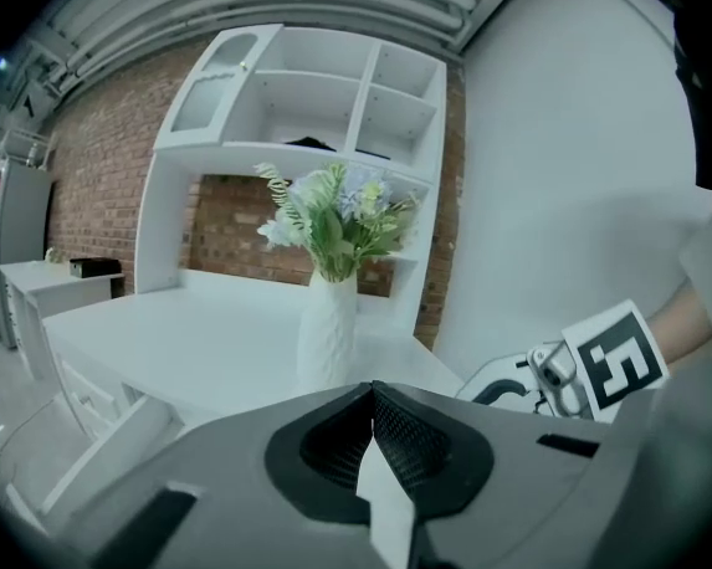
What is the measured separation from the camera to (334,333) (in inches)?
8.54

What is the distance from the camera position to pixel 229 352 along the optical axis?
0.311 m

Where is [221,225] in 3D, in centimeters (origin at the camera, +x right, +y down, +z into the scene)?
(-60.0, -26.6, 72.5)

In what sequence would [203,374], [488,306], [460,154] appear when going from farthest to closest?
[460,154] > [488,306] > [203,374]

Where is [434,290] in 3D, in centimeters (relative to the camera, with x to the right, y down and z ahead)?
(38.9, 2.7, 88.8)

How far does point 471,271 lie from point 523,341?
14.81 inches

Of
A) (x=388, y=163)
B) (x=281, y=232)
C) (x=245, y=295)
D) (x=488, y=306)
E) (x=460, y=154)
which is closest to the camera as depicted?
(x=281, y=232)

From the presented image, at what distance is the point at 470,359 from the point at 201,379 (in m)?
0.860

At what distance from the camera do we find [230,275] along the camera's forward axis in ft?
2.480

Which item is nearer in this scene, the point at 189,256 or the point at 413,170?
the point at 413,170

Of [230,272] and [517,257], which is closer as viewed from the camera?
[517,257]

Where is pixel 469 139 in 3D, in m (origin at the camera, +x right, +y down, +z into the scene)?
(0.612, -0.805, 0.787)

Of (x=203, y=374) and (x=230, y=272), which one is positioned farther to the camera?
(x=230, y=272)

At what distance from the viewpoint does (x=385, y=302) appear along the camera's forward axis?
30.91 inches

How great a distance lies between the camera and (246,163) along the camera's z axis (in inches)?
21.73

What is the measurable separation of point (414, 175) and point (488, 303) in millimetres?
549

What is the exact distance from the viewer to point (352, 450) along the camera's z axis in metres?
0.078

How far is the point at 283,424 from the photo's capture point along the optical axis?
62 mm

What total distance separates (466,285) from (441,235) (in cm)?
27.2

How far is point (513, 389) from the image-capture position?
0.431ft

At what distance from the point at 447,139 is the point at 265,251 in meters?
1.088

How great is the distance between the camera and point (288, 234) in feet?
0.599

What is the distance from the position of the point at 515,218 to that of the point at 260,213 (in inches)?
40.24
